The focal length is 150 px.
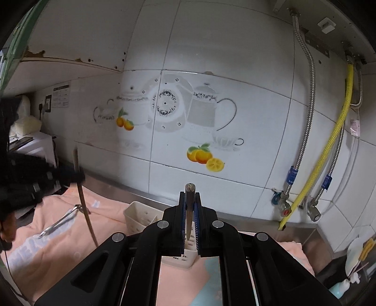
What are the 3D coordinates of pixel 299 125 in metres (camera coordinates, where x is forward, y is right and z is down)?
(0.278, 0.286, -0.087)

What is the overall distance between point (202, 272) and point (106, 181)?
1.368ft

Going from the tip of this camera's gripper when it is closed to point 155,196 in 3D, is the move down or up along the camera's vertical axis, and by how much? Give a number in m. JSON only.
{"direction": "down", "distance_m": 0.074}

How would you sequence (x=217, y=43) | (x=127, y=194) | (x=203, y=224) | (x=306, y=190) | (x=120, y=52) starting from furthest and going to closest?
1. (x=127, y=194)
2. (x=306, y=190)
3. (x=120, y=52)
4. (x=217, y=43)
5. (x=203, y=224)

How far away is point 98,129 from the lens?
0.398 metres

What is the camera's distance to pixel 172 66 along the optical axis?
29.8cm

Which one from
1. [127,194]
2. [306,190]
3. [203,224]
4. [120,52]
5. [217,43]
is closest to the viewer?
[203,224]

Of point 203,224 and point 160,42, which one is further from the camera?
point 160,42

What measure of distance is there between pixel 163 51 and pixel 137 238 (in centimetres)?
38.7

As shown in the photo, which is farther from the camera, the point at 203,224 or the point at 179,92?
the point at 179,92

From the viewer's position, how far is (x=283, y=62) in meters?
0.235

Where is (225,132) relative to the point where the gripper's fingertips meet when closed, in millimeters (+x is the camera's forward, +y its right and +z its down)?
(200, 90, -100)

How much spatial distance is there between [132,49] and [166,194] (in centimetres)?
44.1

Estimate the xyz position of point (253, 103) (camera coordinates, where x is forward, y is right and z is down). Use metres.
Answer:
(0.292, 0.154, -0.132)

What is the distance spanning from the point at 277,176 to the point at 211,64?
13.09 inches

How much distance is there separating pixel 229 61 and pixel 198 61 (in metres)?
0.073

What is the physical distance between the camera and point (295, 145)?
297 millimetres

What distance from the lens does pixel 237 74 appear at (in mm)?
277

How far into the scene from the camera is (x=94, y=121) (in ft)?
1.286

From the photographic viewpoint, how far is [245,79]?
27.7cm

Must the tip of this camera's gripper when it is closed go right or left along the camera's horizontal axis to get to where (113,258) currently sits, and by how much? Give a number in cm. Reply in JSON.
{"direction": "left", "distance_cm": 3.5}

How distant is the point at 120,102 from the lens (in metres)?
0.354

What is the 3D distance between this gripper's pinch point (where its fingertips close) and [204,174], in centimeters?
24.9

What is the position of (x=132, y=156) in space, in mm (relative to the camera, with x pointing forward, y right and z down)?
(405, -163, -10)

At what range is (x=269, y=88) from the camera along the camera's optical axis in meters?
0.270

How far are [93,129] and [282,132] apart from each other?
22.13 inches

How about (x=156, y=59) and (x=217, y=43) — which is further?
(x=156, y=59)
